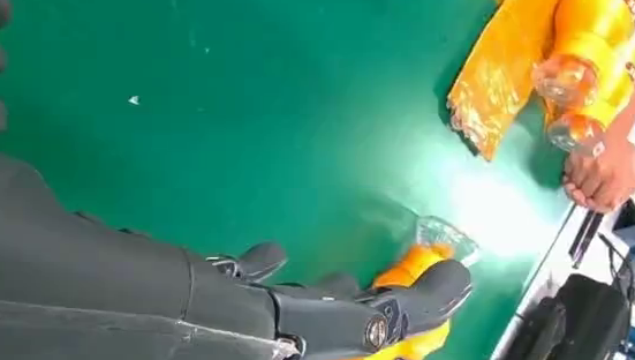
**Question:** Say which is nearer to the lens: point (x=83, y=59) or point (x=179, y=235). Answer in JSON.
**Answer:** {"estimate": "point (x=83, y=59)"}

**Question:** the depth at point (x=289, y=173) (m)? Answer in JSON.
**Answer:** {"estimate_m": 0.329}

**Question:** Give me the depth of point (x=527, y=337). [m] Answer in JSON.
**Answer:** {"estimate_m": 0.727}

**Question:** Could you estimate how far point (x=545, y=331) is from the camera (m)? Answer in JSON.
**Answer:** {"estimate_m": 0.712}

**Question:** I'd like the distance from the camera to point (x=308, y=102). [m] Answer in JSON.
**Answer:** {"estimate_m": 0.319}

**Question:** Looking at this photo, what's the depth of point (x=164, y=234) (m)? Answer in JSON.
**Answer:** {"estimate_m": 0.282}

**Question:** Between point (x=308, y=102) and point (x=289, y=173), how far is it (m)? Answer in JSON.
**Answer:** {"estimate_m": 0.048}

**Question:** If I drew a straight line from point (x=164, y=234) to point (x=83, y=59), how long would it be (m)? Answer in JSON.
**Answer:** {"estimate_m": 0.104}

